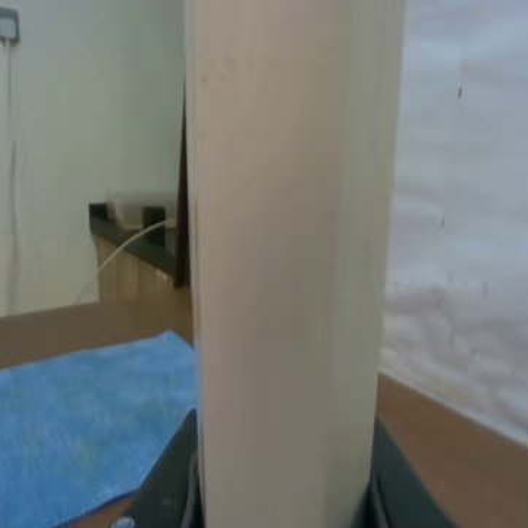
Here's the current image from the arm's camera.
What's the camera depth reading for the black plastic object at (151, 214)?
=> 57.1 inches
